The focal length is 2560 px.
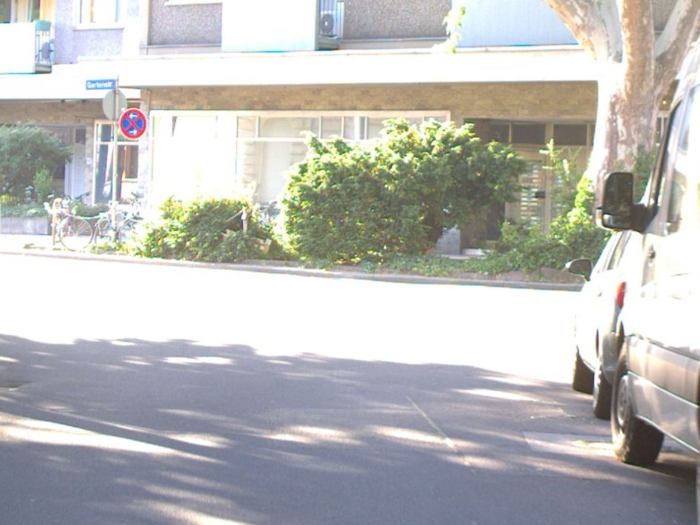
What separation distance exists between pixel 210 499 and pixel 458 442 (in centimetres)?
339

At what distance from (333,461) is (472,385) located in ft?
19.3

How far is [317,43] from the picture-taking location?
180 feet

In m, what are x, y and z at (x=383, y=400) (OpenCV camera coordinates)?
(0.24, 1.01, 18.91)

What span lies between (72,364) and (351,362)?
2480 millimetres

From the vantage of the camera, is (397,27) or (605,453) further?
(397,27)

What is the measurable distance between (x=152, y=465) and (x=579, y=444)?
3055 millimetres

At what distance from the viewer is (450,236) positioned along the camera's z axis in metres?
43.8

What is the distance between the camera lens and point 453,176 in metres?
42.1

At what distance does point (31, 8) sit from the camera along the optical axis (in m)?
74.7

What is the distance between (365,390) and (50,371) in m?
3.10

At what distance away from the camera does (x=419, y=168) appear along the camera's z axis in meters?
41.9

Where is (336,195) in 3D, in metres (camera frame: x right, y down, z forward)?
(-0.23, -1.13, 43.59)

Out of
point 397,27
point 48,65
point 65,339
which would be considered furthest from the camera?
point 48,65

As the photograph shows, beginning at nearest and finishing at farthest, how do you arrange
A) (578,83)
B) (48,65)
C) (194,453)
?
1. (194,453)
2. (578,83)
3. (48,65)

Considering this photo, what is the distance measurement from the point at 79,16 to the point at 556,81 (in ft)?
78.9

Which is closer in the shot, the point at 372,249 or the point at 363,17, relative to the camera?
the point at 372,249

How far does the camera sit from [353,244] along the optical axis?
4335 centimetres

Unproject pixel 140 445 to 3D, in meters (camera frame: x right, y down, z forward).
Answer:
(-1.24, 1.08, 15.18)

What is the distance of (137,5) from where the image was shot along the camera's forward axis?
69.7 metres

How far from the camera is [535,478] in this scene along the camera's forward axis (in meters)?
13.9

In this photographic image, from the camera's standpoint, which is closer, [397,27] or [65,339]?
[65,339]

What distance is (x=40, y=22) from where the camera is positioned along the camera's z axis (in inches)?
2808
